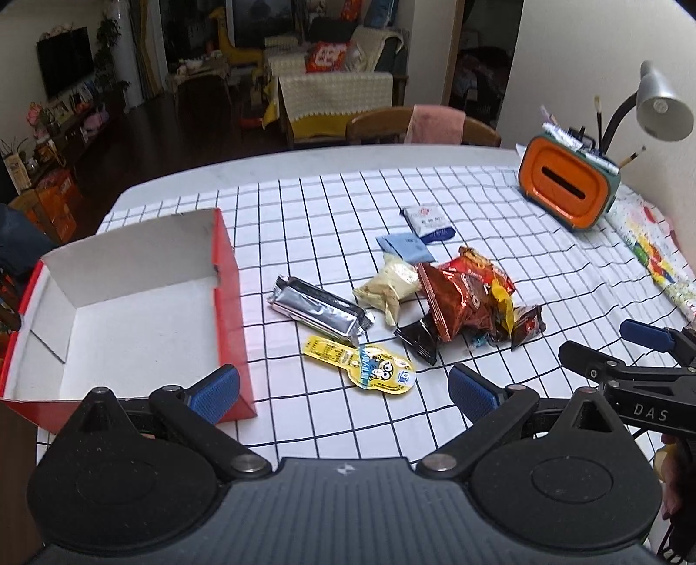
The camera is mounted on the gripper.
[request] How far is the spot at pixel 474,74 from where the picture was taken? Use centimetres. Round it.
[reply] Approx. 272 centimetres.
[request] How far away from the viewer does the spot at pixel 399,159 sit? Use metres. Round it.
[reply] Approx. 0.63 metres.
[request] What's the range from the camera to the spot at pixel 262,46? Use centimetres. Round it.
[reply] Approx. 350 centimetres.
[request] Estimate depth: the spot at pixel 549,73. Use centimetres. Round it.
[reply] Approx. 78 centimetres.
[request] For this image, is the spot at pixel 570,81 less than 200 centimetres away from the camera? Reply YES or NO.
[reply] YES.
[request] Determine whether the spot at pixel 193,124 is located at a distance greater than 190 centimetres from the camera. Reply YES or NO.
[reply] YES.
